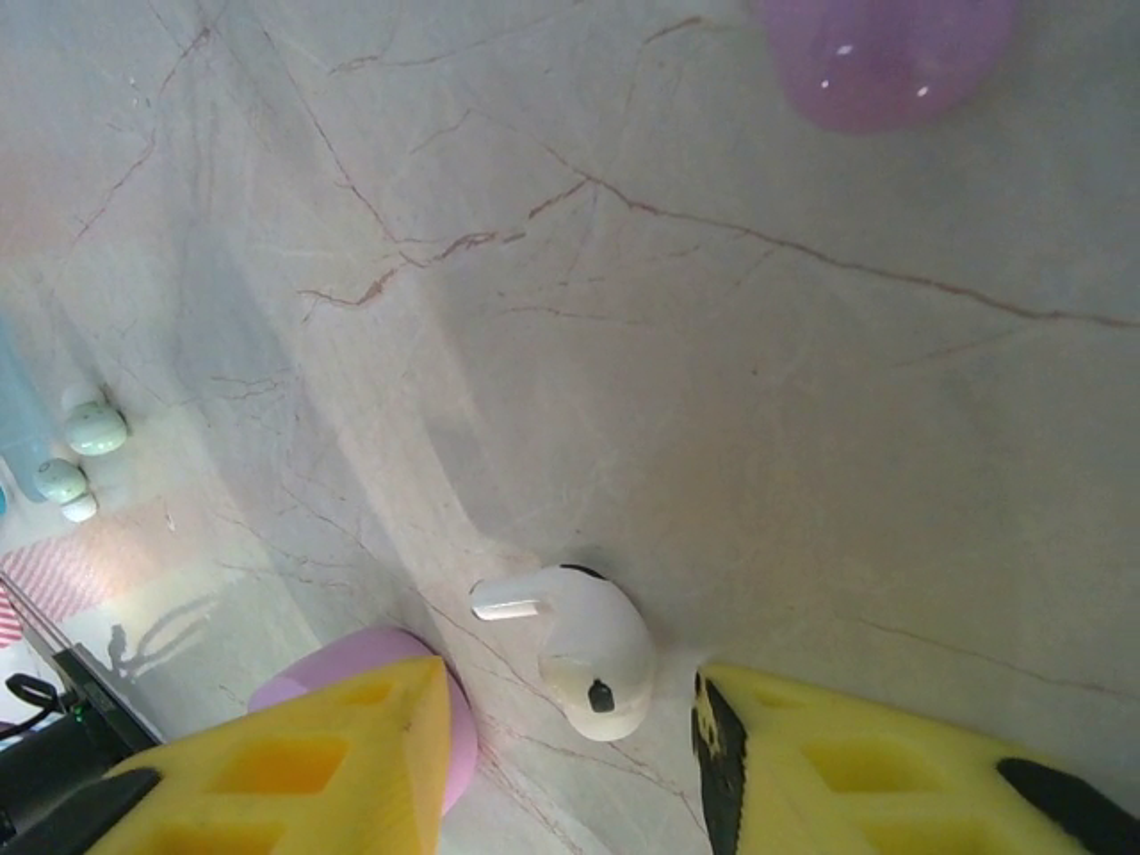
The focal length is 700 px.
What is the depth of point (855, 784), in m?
0.07
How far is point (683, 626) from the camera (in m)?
0.09
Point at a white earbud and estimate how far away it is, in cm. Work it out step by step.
Pixel: (585, 654)
Edge pixels: (523, 574), (646, 712)
Span in pixels = sqrt((646 - 523)^2 + (712 - 574)^2) = 185 px
Physical span ≈ 2.6 cm
Depth = focal length * physical span / span in pixels = 700 * 2.6 / 185 = 9.8 cm
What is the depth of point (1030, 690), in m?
0.06
